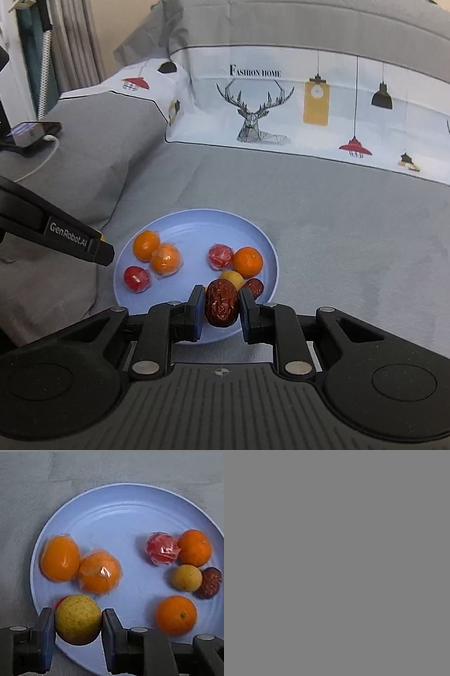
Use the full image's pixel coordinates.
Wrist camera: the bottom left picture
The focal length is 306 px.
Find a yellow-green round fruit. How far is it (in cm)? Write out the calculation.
Location: (77, 620)
Edge pixels: (77, 594), (79, 645)
Size in the image = sqrt((79 - 77)^2 + (645 - 594)^2) = 51 px
Actual size: about 2.4 cm
Depth = focal length * actual size / size in the image = 306 * 2.4 / 51 = 14.4 cm
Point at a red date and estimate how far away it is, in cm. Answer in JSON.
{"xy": [209, 583], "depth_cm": 27.2}
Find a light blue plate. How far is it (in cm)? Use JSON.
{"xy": [129, 501], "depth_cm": 32.2}
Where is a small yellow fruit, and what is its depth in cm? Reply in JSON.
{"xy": [186, 577], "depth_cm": 27.2}
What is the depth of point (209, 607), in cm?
27.3
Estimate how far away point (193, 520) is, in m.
0.309
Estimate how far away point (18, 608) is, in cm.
27.4
